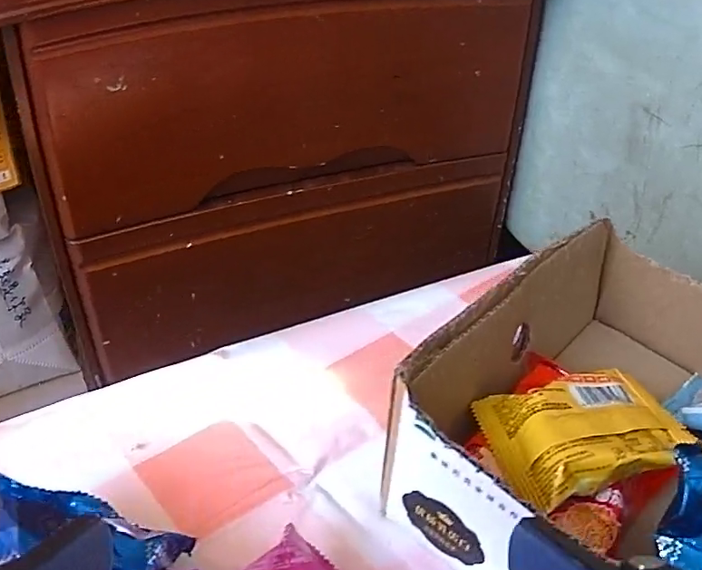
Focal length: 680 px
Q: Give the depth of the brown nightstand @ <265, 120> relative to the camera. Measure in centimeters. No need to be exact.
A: Depth: 53 centimeters.
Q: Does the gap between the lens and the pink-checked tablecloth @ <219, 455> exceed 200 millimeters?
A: Yes
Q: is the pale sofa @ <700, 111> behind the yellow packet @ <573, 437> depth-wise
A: Yes
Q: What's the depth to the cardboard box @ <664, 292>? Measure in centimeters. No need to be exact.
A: Depth: 35 centimeters.
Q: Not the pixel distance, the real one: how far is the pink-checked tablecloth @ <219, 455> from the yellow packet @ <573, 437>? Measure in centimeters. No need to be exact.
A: Roughly 16 centimeters.
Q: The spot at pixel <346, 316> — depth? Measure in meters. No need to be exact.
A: About 0.40 meters.
